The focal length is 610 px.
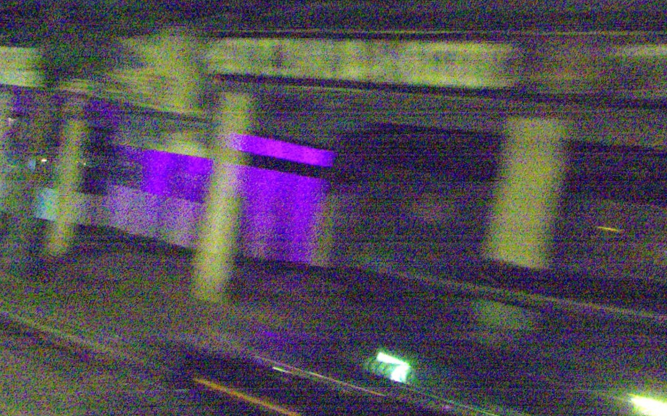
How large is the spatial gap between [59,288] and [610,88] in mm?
6753

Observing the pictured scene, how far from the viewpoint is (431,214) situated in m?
8.50

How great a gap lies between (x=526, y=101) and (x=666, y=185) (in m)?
2.43

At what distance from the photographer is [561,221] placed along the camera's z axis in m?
7.47

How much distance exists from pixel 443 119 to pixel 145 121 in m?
6.39

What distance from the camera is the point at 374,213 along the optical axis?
9006 millimetres

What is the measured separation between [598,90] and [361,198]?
14.4 feet

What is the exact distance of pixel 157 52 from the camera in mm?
10348

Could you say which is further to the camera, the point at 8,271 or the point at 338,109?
the point at 338,109

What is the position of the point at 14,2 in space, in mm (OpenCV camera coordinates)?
(-4051, -2523, 8081)

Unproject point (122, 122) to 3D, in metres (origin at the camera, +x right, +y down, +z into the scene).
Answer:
(-4.18, -1.64, 12.46)

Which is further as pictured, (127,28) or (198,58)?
(198,58)

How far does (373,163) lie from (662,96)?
15.4 feet

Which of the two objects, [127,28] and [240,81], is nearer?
[127,28]

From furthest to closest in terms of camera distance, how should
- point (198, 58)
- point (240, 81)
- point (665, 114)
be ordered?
point (198, 58) → point (240, 81) → point (665, 114)

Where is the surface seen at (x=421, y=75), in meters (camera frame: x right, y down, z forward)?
(0.91, -1.30, 6.22)

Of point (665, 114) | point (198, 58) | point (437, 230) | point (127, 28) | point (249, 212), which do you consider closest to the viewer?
point (665, 114)

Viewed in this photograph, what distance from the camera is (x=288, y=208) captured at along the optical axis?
11.7m

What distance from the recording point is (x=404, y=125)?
28.9 ft

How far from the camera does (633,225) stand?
7023 mm

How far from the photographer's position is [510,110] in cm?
626

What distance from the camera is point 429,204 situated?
27.9ft

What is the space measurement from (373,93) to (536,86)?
73.0 inches
